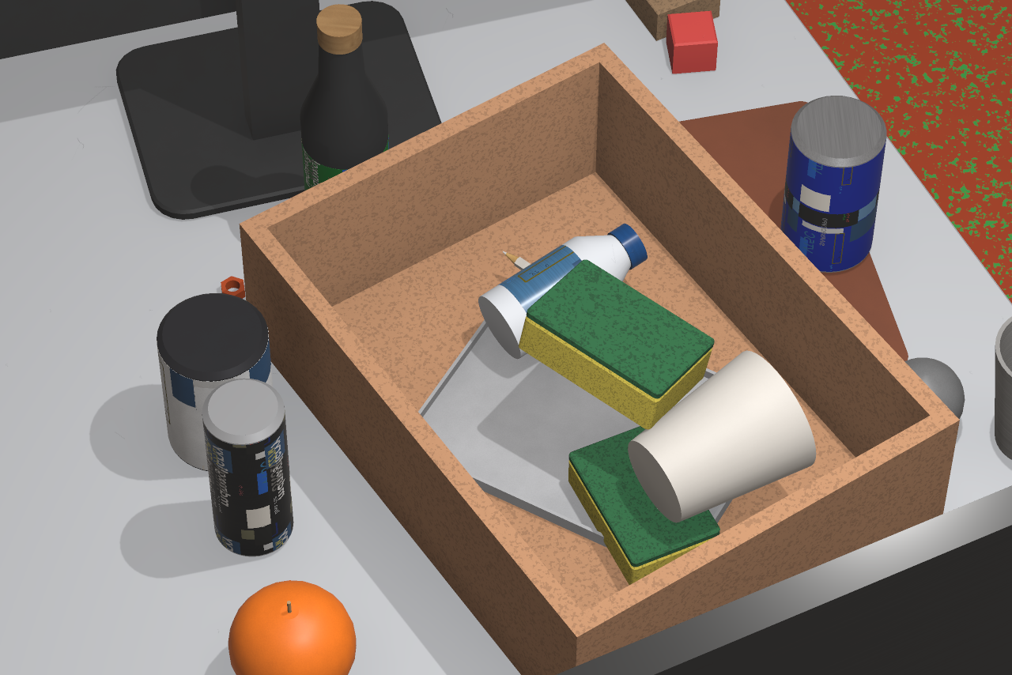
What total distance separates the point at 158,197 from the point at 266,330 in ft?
0.785

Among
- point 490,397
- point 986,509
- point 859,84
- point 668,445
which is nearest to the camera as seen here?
point 986,509

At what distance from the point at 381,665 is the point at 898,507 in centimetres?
35.3

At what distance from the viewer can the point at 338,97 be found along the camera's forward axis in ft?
7.624

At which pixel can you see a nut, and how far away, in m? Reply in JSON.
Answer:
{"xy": [233, 284], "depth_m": 2.442}

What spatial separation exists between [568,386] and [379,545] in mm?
182

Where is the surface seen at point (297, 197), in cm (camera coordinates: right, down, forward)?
(-14.1, -9.5, 233.9)

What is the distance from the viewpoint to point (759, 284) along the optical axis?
235.7 centimetres

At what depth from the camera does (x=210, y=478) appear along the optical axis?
2254mm

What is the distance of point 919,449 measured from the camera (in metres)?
2.218

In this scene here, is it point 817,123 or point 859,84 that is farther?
point 859,84

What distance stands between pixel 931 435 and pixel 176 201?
59.7 cm

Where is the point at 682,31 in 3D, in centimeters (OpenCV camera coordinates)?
(13.1, -22.7, 255.6)

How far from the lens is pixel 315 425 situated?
2.370m

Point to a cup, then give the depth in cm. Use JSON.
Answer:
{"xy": [723, 440], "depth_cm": 223.3}

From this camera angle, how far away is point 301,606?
7.176 ft

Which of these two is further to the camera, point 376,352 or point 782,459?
point 376,352

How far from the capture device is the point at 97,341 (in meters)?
2.415

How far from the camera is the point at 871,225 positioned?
7.987 ft
